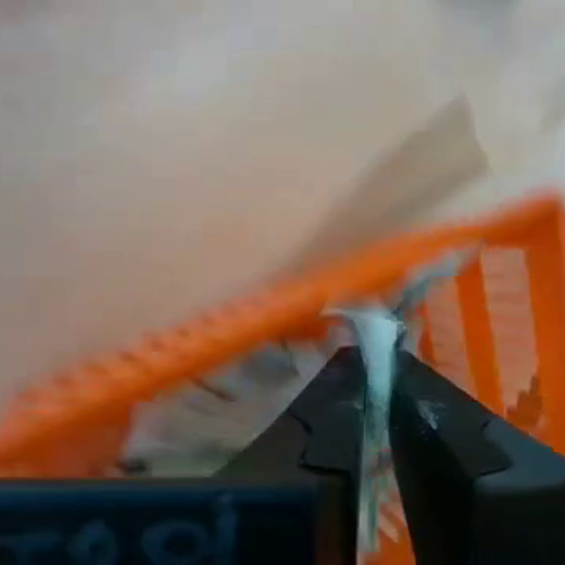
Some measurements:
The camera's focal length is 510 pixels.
The TCP must translate sideways to align with the orange bin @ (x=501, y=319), by 1.7 in right.
Along the gripper's pointing direction, the orange bin lies ahead of the fingertips by 2.0 in.
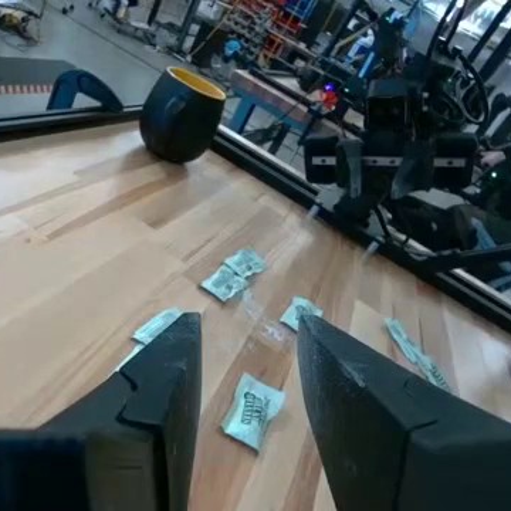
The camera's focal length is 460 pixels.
The TCP must translate sideways to align with the green packet @ (x=259, y=399), by 0.9 in right.
Along the gripper's pointing direction, the green packet @ (x=259, y=399) lies ahead of the fingertips by 7.1 in.
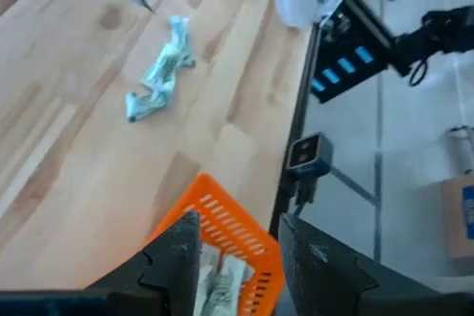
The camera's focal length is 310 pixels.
Along the gripper's pointing direction, the orange bin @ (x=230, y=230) lies ahead of the fingertips by 5.7 in.
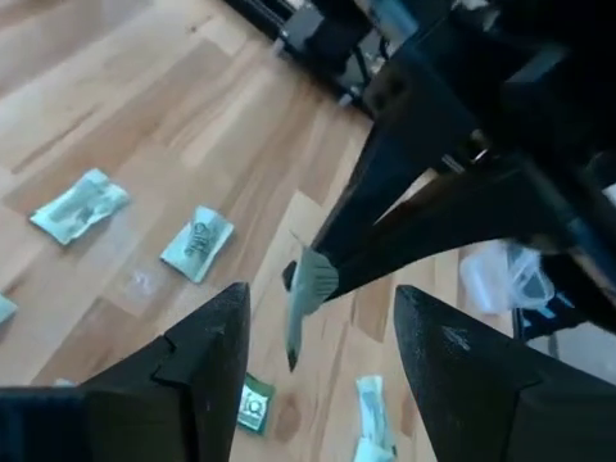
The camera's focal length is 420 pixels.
Along the gripper's pointing direction, the green packet @ (x=257, y=392) lies ahead of the fingertips by 5.1 in.
